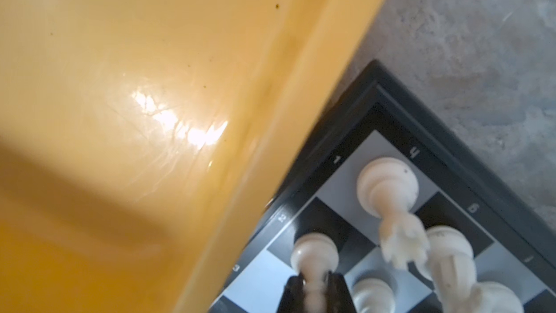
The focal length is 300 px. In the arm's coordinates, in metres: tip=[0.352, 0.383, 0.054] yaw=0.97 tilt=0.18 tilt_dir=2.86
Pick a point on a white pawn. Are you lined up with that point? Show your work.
White pawn: pixel (314, 251)
Spot straight below the gripper: (316, 229)
Offset right in the picture ≈ 0.001 m
Offset up in the picture ≈ 0.011 m, ignoring height (the point only appears below the landing spot because of the viewpoint)
Picture right, in the arm's axes = (cos(yaw), sin(yaw)) = (cos(0.97), sin(0.97)) = (0.565, 0.825)
Picture up, in the arm's axes = (-sin(yaw), cos(yaw)) = (-0.825, 0.565)
Move = offset right × picture right + offset up × picture up = 0.001 × (0.565, 0.825) + 0.011 × (-0.825, 0.565) = (-0.009, 0.007) m
Target = tip + move = (0.352, 0.383) + (-0.009, 0.007) = (0.343, 0.390) m
Length of the move = √((-0.009)² + 0.007²) = 0.011 m
Lined up (within 0.02 m)? 0.011 < 0.02, so yes
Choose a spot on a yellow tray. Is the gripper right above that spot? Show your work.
Yellow tray: pixel (90, 19)
Spot straight below the gripper: (316, 229)
Offset right in the picture ≈ -0.075 m
Offset up in the picture ≈ 0.078 m
Picture right, in the arm's axes = (cos(yaw), sin(yaw)) = (cos(0.97), sin(0.97)) = (0.565, 0.825)
Picture up, in the arm's axes = (-sin(yaw), cos(yaw)) = (-0.825, 0.565)
Move = offset right × picture right + offset up × picture up = -0.075 × (0.565, 0.825) + 0.078 × (-0.825, 0.565) = (-0.107, -0.018) m
Target = tip + move = (0.352, 0.383) + (-0.107, -0.018) = (0.245, 0.365) m
Length of the move = √((-0.107)² + (-0.018)²) = 0.109 m
Lined up (within 0.02 m)? 0.109 ≥ 0.02, so no
